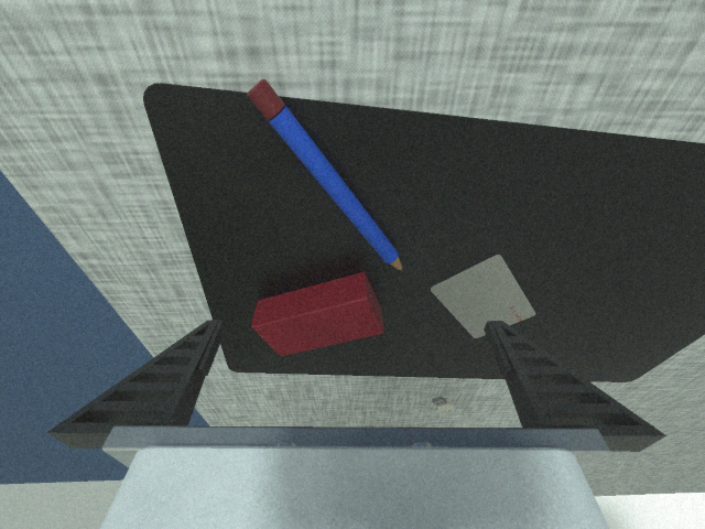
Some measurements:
Please report the distance between the lens and the plug at 443,403. Report lengths in mm.
=> approximately 356 mm
What's the range from the camera to the card at 484,295? Report lengths in mm.
=> approximately 235 mm
Compare the depth of the block at 320,315 and the pen at 321,169; which is closer to the camera?
=> the pen
